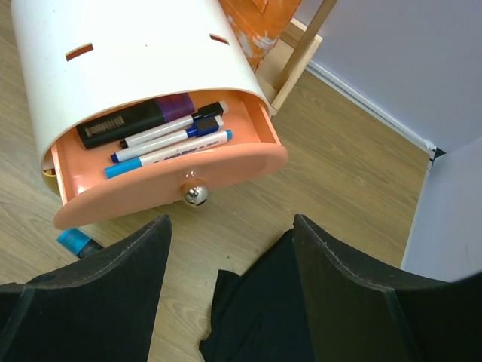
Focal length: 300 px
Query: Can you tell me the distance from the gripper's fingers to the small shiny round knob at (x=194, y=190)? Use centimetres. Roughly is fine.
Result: 9 centimetres
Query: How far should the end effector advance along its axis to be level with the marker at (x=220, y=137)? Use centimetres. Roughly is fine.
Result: 14 centimetres
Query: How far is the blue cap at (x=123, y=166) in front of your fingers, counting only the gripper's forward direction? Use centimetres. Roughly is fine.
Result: 9 centimetres
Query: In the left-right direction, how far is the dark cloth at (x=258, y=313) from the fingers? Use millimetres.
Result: right: 28 millimetres
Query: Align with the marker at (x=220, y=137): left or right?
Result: left
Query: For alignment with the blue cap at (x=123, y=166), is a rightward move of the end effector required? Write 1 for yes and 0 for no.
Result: 0
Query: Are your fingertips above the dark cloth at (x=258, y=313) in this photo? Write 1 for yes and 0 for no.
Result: 1
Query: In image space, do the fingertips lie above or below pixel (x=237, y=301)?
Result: above
